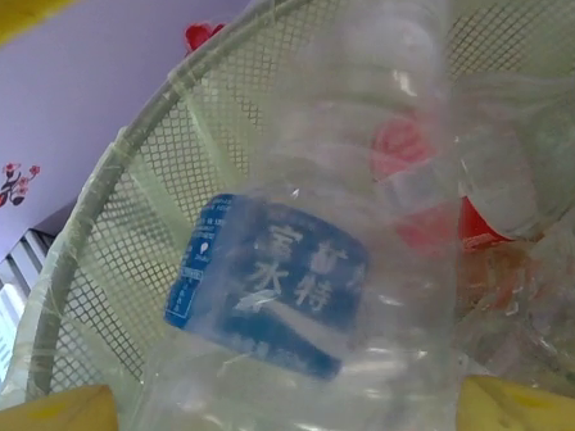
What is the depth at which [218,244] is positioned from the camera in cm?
15.5

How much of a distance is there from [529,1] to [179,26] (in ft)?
1.69

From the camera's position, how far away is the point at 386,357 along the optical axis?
0.14 metres

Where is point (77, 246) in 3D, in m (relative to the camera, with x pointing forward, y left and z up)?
(0.187, 0.079, -0.012)

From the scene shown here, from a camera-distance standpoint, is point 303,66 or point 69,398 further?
point 303,66

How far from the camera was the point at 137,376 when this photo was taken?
0.21m

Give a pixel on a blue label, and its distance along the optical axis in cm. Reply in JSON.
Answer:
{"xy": [286, 285], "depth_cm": 14.5}

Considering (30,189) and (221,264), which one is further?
(30,189)

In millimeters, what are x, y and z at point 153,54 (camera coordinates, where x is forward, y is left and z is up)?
(592, 161, 193)

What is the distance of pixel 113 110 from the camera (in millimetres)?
601

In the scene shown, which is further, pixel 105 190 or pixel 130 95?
pixel 130 95

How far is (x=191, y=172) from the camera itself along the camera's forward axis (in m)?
0.21

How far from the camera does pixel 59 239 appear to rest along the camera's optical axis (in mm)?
187

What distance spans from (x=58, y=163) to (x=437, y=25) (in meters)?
0.54

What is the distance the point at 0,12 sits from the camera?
10.4 cm

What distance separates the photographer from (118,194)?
0.640 ft

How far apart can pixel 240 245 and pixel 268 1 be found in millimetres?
88
